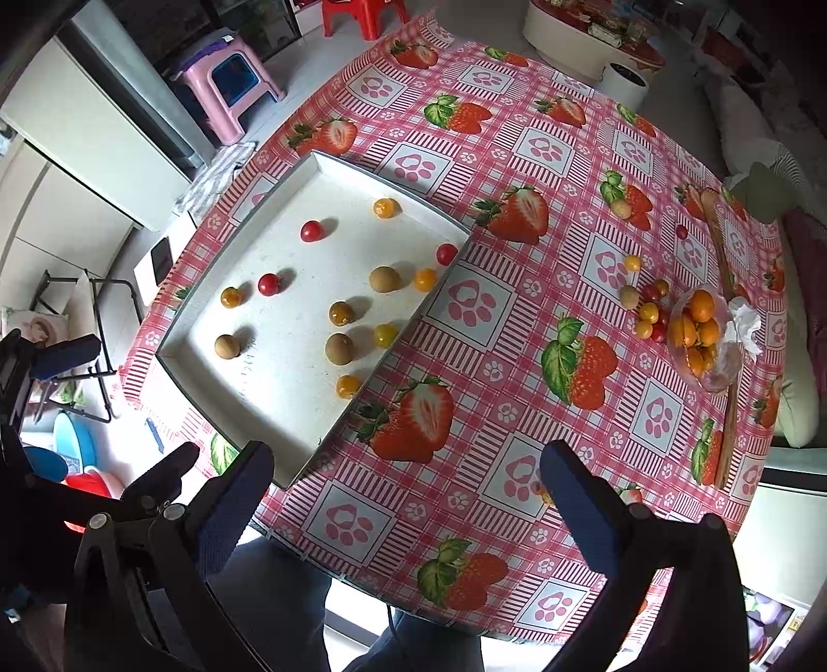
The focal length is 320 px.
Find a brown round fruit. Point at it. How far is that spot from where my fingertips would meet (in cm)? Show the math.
Where the fingertips would meet: at (408, 440), depth: about 12.9 cm
Brown round fruit: at (340, 346), depth: about 27.2 cm
Ahead = object depth - fingertip depth = 27.2 - 12.9 = 14.3 cm
Right of the fingertips: about -5.8 cm
Down from the fingertips: about -4.2 cm
Distance = sqrt(ahead^2 + right^2 + down^2) = sqrt(14.3^2 + (-5.8)^2 + (-4.2)^2) = 16.0 cm
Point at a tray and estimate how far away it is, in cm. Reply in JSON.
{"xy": [274, 395], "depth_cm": 29.0}
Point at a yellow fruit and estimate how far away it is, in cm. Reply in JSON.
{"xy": [647, 311], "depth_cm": 27.2}
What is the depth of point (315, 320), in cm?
29.8
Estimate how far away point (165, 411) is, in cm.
29.3
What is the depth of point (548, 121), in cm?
32.7
